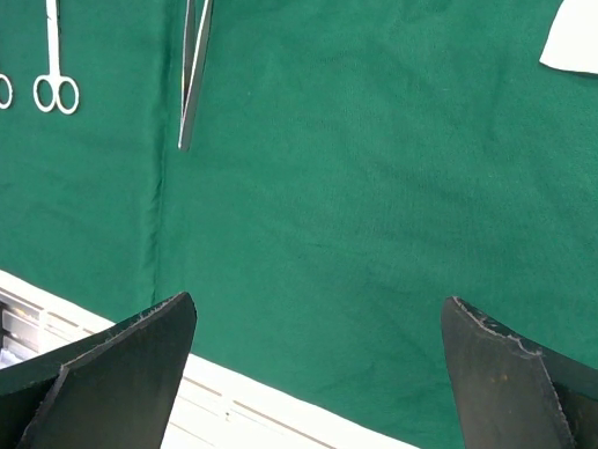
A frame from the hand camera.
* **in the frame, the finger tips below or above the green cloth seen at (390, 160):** below
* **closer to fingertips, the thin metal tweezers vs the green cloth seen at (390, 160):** the green cloth
